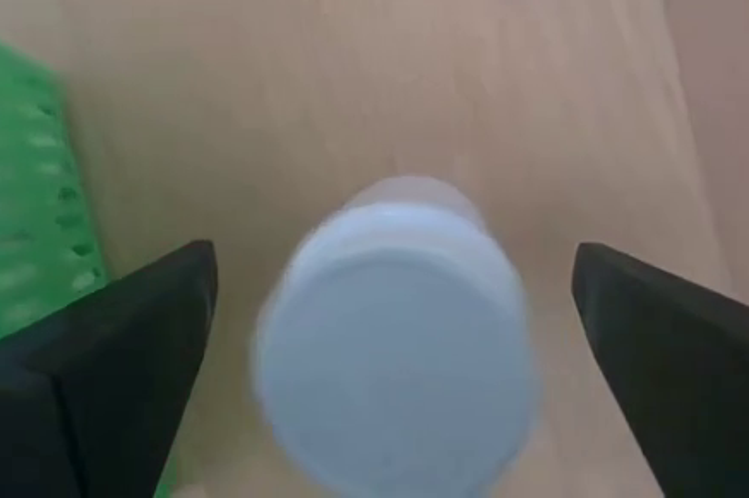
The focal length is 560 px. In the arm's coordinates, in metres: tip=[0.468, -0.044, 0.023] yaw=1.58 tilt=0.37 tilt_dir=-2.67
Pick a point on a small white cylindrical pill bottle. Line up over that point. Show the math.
Small white cylindrical pill bottle: pixel (396, 343)
Going straight down, the gripper lands at: (392, 282)
Offset right in the picture ≈ 0.004 m
Offset up in the picture ≈ 0.000 m
Picture right, in the arm's axes = (cos(yaw), sin(yaw)) = (cos(1.58), sin(1.58)) = (-0.009, 1.000)
Picture up, in the arm's axes = (-sin(yaw), cos(yaw)) = (-1.000, -0.009)
Move = offset right × picture right + offset up × picture up = 0.004 × (-0.009, 1.000) + 0.000 × (-1.000, -0.009) = (0.000, 0.004) m
New position = tip + move = (0.468, -0.044) + (0.000, 0.004) = (0.468, -0.040) m
Length of the move = √(0.000² + 0.004²) = 0.004 m
Lined up already (within 0.02 m)? 0.004 < 0.02, so yes
